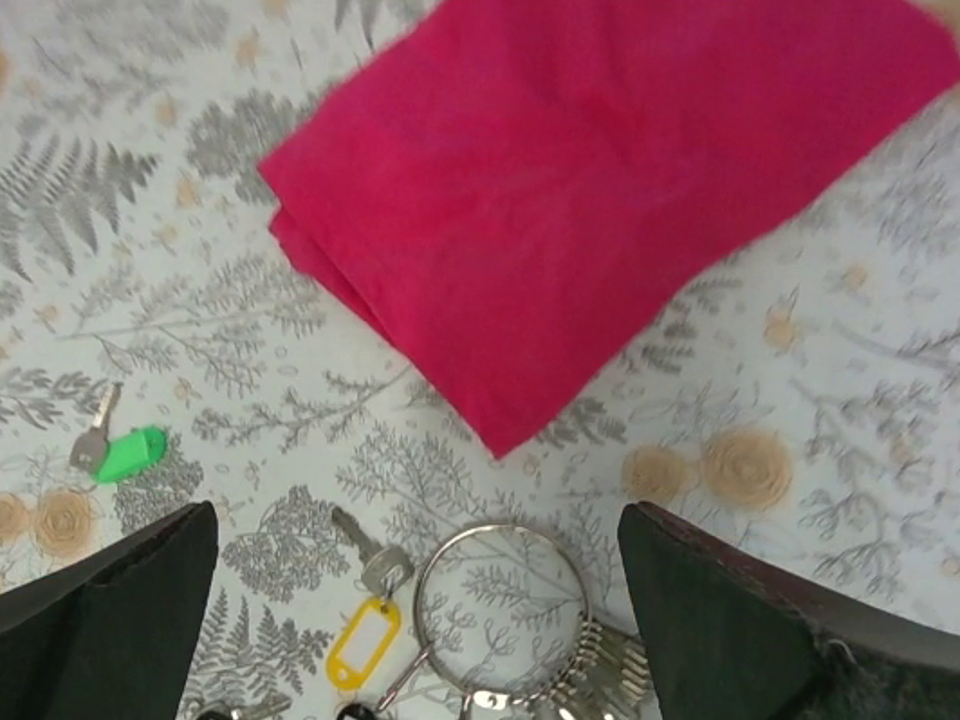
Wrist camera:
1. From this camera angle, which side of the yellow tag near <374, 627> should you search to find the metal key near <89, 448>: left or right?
Left
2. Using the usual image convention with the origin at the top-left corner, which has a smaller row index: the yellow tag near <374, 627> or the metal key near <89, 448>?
The metal key
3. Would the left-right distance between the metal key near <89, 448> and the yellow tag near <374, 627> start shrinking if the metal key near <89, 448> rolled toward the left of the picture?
No
